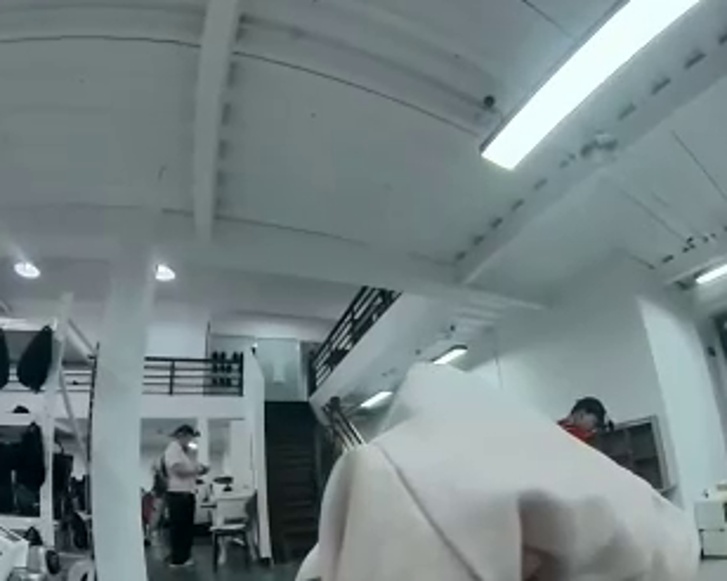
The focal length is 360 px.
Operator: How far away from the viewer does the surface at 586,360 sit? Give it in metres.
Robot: 2.91
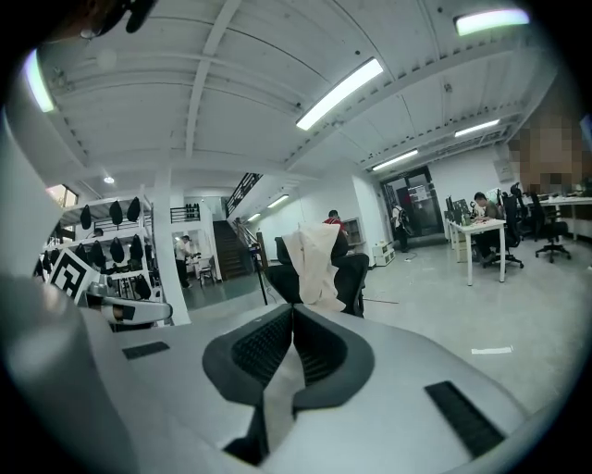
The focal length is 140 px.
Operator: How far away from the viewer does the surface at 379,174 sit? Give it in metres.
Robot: 4.24
